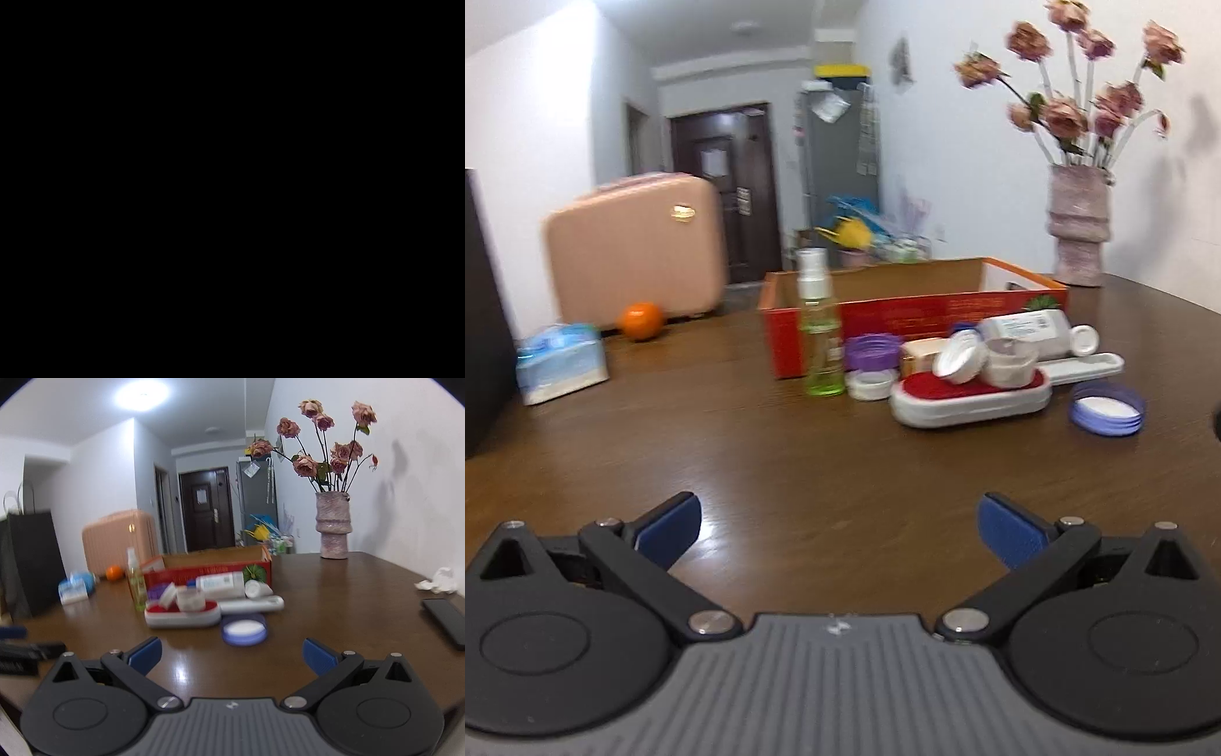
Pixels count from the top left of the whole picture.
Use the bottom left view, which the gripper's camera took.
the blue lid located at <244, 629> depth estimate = 29.2 cm
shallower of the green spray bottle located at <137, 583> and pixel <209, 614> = Pixel <209, 614>
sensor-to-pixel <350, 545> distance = 95.9 cm
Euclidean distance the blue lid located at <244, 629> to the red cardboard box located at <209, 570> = 17.9 cm
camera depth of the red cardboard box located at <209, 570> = 43.2 cm
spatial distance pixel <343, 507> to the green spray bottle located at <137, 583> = 66.6 cm
